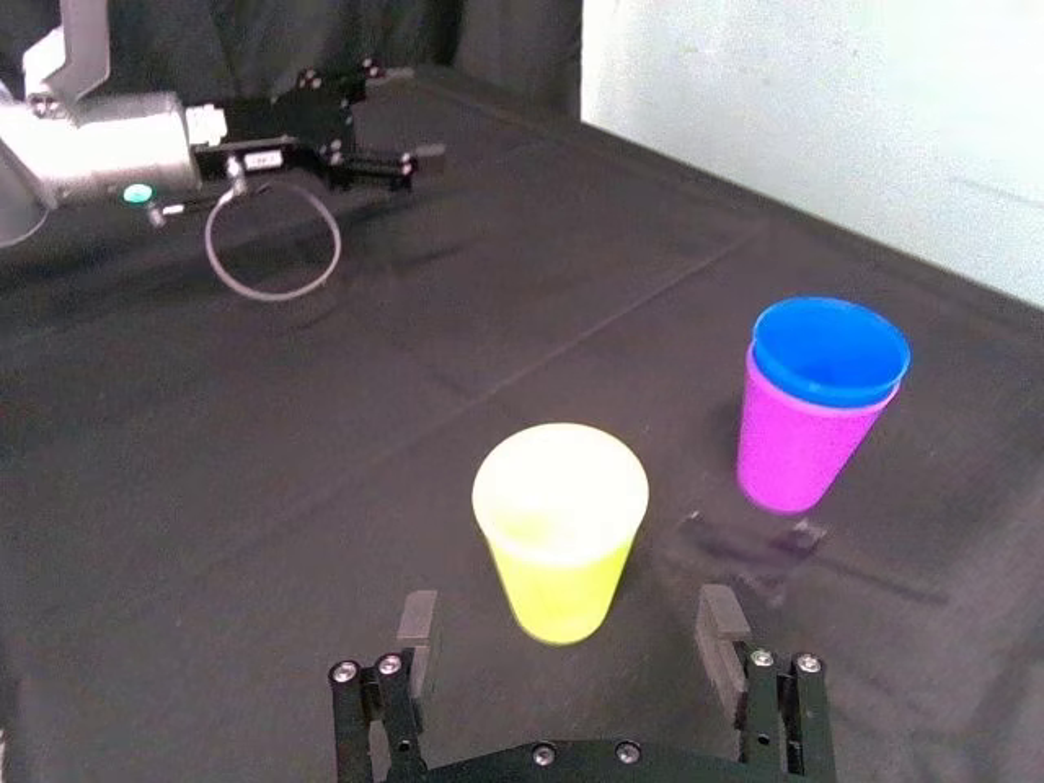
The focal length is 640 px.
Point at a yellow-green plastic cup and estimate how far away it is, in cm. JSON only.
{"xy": [560, 496], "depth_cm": 27.2}
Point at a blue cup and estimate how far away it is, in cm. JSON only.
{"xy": [827, 351], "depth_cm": 30.8}
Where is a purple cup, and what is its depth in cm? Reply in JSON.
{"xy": [795, 441], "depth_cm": 28.2}
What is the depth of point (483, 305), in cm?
46.3
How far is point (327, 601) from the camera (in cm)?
29.9
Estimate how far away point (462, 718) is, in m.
0.26
